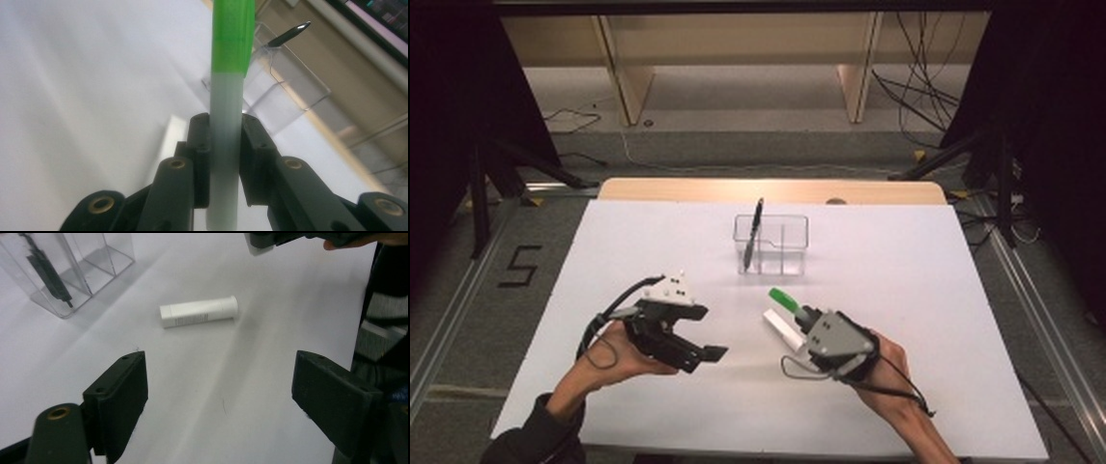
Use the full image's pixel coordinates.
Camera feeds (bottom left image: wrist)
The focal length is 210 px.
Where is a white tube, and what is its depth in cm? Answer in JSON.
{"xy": [198, 311], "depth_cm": 23.7}
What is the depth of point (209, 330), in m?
0.251
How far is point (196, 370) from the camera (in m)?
0.224
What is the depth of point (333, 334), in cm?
27.0
